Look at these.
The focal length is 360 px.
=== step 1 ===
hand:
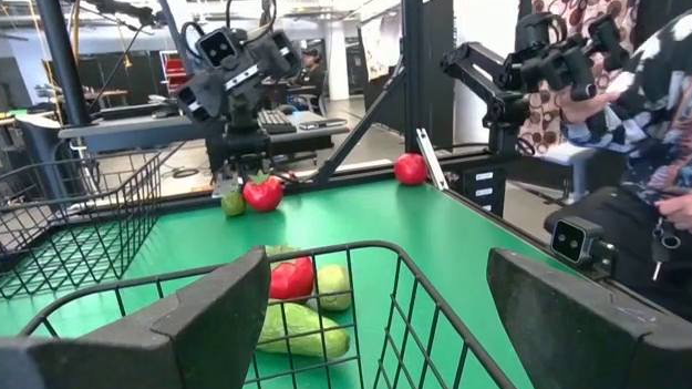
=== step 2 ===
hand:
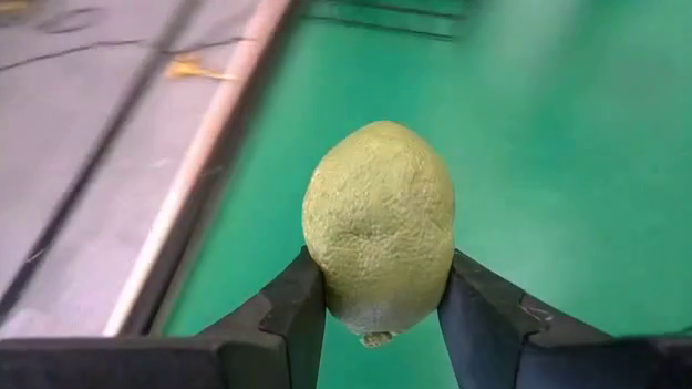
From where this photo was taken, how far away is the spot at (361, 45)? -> 36.5cm
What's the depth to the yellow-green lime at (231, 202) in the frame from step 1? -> 68.4cm
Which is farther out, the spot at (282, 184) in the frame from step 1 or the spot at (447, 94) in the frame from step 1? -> the spot at (447, 94) in the frame from step 1
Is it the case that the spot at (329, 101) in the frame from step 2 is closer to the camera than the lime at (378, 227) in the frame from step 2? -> no
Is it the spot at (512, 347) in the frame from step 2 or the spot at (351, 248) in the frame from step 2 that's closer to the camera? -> the spot at (512, 347) in the frame from step 2
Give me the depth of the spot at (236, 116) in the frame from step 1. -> 65.9cm
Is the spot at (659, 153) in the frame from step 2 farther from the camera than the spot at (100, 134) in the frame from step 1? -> no
